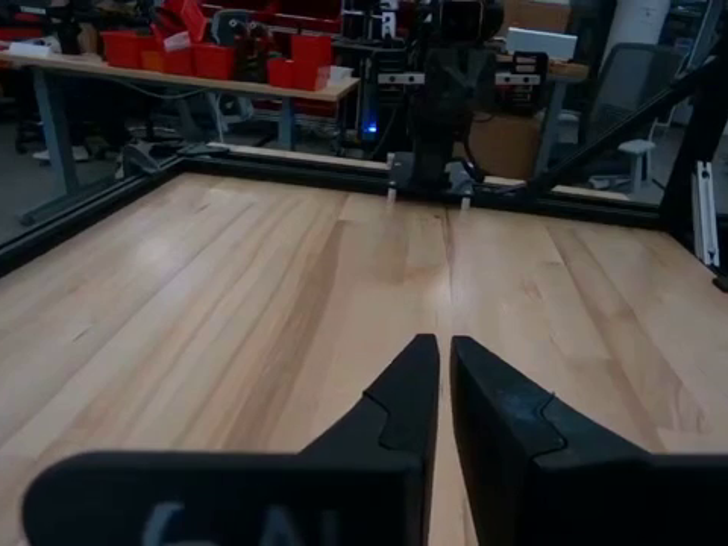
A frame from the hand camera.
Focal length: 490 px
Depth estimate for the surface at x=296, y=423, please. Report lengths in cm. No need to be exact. Approximately 31 cm.
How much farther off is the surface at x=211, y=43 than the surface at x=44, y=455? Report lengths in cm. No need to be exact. Approximately 212 cm.
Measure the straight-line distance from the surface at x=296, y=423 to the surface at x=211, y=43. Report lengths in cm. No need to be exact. Approximately 249 cm.
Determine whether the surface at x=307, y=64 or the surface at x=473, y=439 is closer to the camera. The surface at x=473, y=439.
